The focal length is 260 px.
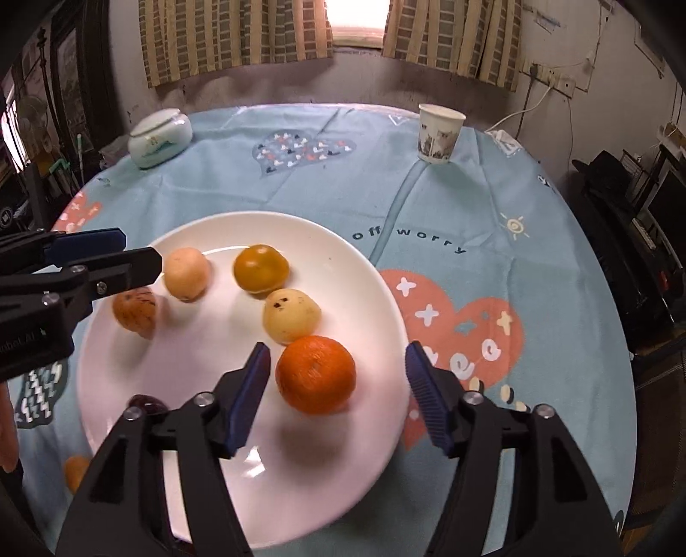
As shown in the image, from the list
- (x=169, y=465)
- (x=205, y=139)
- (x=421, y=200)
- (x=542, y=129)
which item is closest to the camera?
(x=169, y=465)

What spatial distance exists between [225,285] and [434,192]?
0.855 ft

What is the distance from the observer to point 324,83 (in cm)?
81.3

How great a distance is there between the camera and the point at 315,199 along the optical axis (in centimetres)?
29.0

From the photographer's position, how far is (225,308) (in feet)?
0.642

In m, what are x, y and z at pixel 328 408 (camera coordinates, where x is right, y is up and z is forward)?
(-0.006, -0.071, 0.133)

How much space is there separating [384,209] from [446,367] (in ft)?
0.584

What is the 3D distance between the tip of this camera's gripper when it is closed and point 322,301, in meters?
0.071

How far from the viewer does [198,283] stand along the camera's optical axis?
0.626 feet

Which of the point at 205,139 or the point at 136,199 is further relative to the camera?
the point at 205,139

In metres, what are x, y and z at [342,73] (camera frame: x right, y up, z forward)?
(0.009, 0.776, 0.768)

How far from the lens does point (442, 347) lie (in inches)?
7.20

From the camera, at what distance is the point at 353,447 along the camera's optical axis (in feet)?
0.431

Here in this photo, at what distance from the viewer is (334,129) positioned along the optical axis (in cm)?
40.9

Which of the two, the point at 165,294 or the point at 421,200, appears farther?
the point at 421,200

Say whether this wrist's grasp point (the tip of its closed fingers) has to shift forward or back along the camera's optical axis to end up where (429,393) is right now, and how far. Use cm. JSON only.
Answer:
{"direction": "back", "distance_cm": 4.2}

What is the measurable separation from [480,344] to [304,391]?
141 mm

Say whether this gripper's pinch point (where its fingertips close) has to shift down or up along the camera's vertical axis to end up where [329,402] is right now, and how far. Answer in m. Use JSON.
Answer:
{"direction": "down", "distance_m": 0.030}

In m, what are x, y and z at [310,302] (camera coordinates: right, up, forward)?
(-0.018, -0.014, 0.163)

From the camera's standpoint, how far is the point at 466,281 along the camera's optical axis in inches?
8.58

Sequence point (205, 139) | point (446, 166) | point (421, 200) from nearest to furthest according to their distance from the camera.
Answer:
point (421, 200) → point (446, 166) → point (205, 139)

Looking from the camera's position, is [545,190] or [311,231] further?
[545,190]

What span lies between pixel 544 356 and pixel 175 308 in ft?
1.046

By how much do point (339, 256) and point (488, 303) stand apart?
0.135 metres

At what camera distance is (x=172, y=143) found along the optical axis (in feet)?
1.180

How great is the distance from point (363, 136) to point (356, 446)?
0.428 metres

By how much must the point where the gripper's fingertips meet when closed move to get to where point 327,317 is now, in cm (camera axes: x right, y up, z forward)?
(-1.0, 1.0, 5.9)
